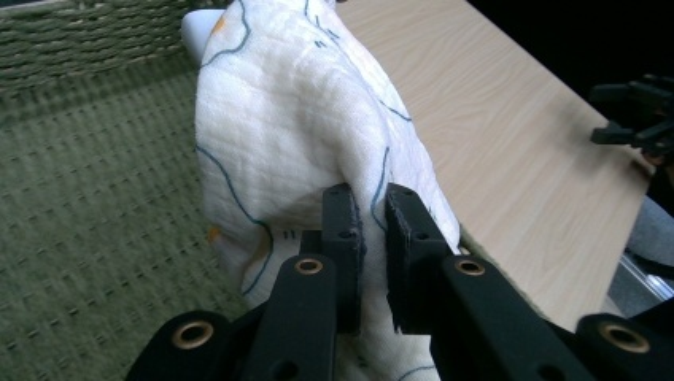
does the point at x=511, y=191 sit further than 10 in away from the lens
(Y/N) Y
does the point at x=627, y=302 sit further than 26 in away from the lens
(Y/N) Y
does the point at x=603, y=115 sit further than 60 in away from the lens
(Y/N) N
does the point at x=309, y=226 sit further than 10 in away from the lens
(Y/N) N
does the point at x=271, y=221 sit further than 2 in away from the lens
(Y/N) Y
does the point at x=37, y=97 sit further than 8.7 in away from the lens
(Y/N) Y
